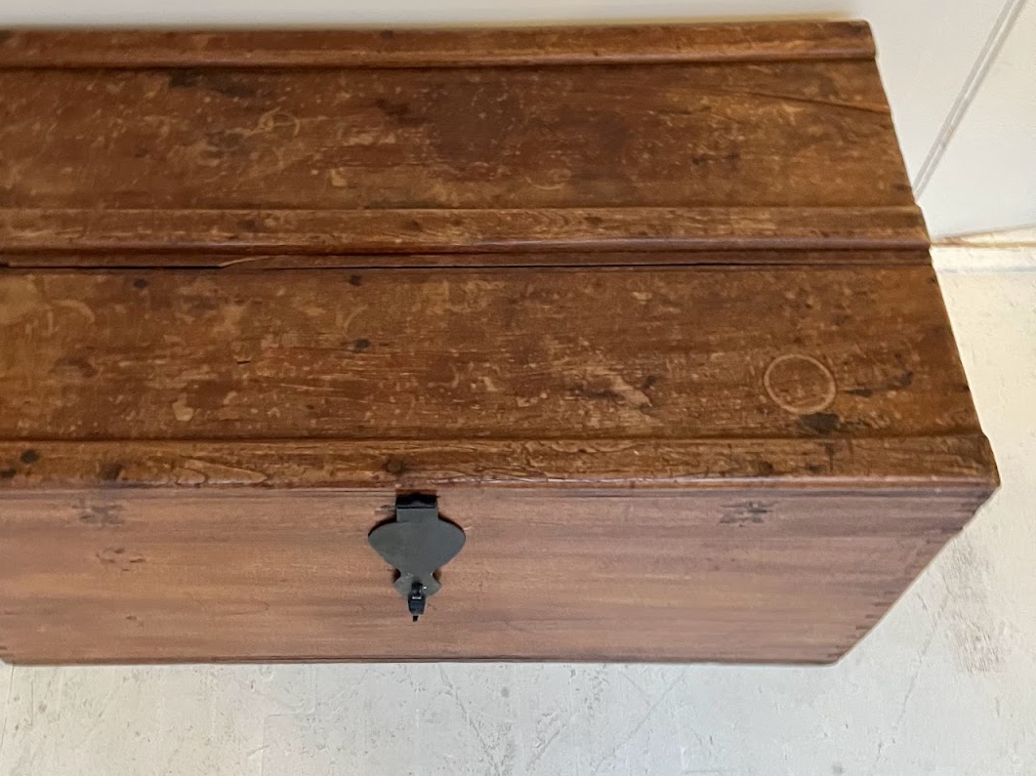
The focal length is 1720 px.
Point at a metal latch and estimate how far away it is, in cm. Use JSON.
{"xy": [416, 548], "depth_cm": 143.2}
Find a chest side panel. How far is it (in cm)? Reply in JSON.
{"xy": [477, 606], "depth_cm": 159.4}
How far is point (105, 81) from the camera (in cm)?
157.7
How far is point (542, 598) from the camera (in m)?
1.578
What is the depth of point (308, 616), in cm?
161.2
